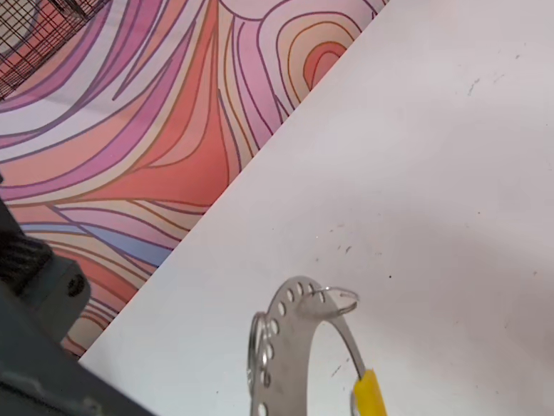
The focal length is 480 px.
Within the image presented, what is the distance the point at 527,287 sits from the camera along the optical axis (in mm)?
286

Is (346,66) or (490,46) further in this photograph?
(346,66)

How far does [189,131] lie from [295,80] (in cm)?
18.2

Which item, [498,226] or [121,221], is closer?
[498,226]

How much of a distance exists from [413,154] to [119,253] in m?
0.44

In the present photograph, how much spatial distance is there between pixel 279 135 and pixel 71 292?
0.53 m

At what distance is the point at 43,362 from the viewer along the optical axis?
0.367 ft

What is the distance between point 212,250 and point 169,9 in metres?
0.31

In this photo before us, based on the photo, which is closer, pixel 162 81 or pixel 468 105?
pixel 468 105

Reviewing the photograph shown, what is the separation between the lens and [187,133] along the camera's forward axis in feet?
2.34

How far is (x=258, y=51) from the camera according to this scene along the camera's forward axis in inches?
28.78

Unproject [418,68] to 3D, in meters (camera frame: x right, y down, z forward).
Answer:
(0.173, -0.158, 0.556)

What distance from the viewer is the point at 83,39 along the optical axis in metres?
0.64

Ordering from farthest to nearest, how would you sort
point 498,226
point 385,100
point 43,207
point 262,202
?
point 43,207 → point 262,202 → point 385,100 → point 498,226

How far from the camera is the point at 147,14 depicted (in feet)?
2.18

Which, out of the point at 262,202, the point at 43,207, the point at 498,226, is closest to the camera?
the point at 498,226

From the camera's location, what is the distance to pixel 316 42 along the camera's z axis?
30.03 inches

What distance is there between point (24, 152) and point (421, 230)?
0.50 meters

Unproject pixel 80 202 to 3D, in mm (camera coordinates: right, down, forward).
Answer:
(-249, -9, 678)

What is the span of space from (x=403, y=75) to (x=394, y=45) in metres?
0.09

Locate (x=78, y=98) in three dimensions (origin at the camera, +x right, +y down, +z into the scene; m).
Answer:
(-0.244, -0.131, 0.655)

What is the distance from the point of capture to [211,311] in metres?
0.52

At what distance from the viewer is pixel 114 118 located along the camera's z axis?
2.212 feet
